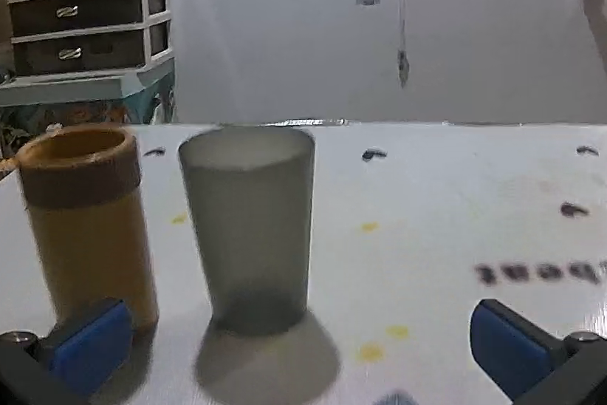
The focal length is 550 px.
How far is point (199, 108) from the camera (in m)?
1.334
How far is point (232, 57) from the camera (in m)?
1.284
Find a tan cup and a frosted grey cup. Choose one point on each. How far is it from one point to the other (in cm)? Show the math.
Tan cup: at (88, 224), depth ≈ 27.8 cm
Frosted grey cup: at (249, 228), depth ≈ 29.0 cm
Offset across the image ≈ 8.6 cm
Depth offset = 29.0 − 27.8 = 1.2 cm
Straight-line distance = √(offset across the image² + depth offset²) = √(8.6² + 1.2²) = 8.7 cm
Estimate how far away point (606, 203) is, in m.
0.456
